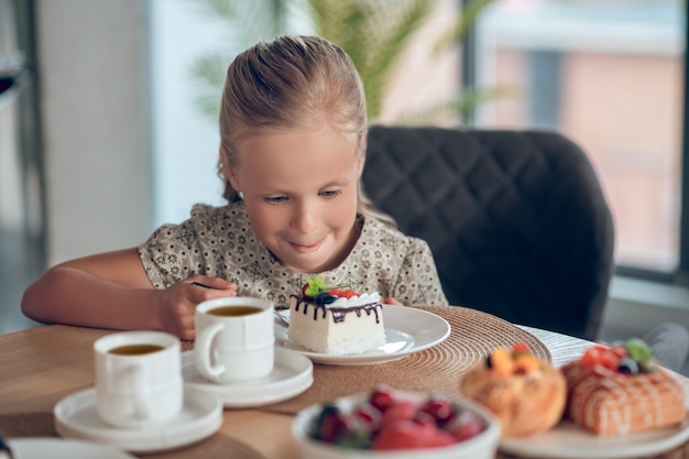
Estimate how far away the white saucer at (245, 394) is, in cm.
153.0
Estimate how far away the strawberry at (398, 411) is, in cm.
129.9
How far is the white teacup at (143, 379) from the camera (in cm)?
140.4
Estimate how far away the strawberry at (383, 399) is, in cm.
134.1
